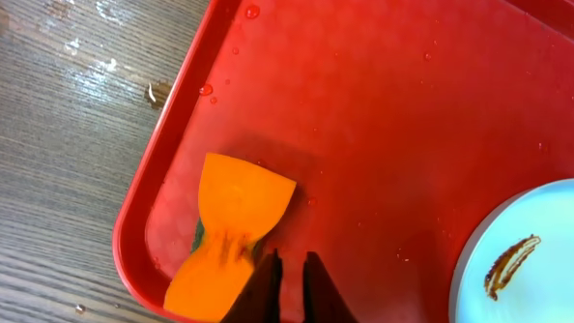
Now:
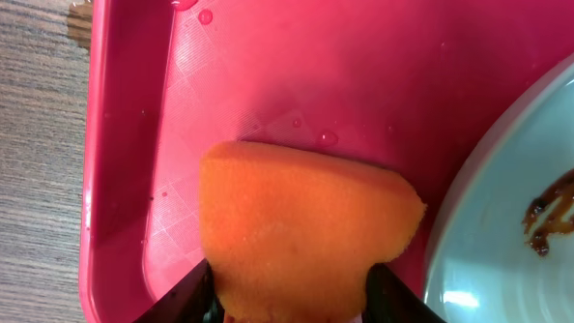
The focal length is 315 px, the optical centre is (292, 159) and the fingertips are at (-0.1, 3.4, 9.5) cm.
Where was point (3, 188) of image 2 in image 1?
[74, 166]
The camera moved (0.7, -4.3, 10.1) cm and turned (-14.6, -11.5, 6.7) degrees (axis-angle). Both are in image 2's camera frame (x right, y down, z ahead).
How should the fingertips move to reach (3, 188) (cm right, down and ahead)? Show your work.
In image 1: (74, 166)
Lens distortion: small
With the camera's turn undone = (74, 166) rotated by (14.6, 11.5, -6.7) degrees = (152, 108)
Shift in x = 152 − 3 = 149 px
Pixels from centre = 152 − 292 = -140 px
Depth = (focal length × move right − pixels from centre × move ahead) ÷ shift = (315 × 0.7 − (-140) × 10.1) ÷ 149 = (220.5 − (-1414)) ÷ 149 = 1634.5 ÷ 149 = 11.0 cm
Right of the camera = (x − centre x) × depth ÷ focal length = (3 − 292) × 11.0 ÷ 315 = -10.1 cm
Down from the camera = (y − centre y) × depth ÷ focal length = (188 − 159) × 11.0 ÷ 315 = 1.0 cm
From the fingertips = (right, down, depth) − fingertips = (-10.1, 1.0, 11.0) − (-0.1, 3.4, 9.5) = (-10.0, -2.4, 1.5) cm
If I closed now, would that point be between the fingertips? no
